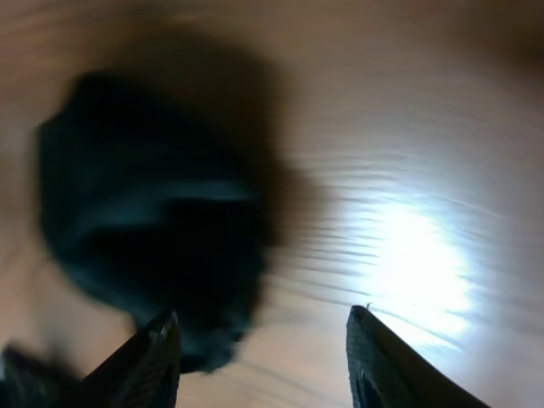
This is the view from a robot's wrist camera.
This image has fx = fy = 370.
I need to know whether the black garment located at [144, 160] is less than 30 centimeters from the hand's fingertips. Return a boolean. true
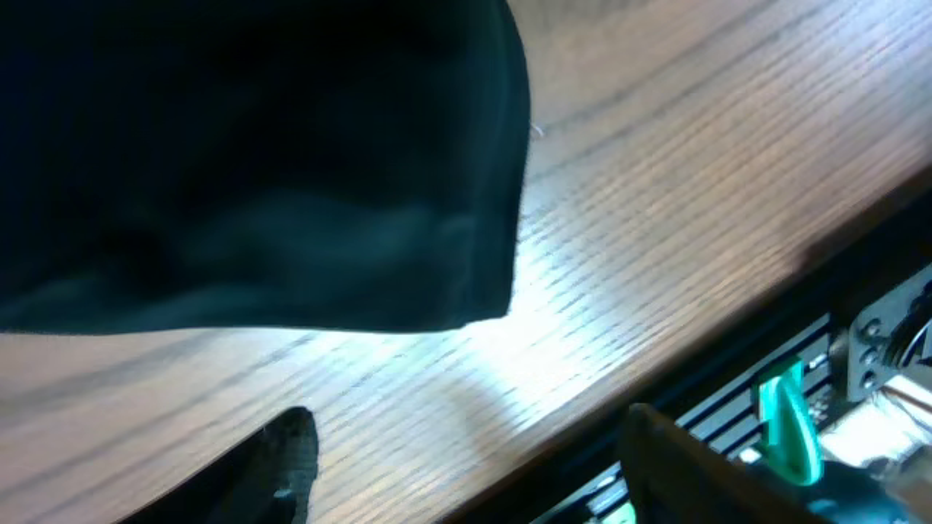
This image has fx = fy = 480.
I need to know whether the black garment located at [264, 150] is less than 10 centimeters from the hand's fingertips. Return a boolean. true
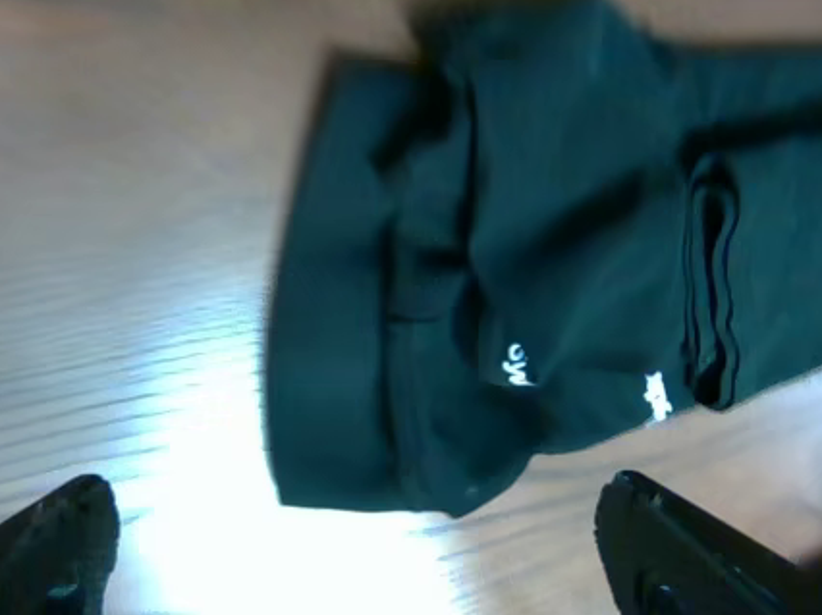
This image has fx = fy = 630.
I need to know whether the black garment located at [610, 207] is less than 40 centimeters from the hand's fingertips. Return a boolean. true
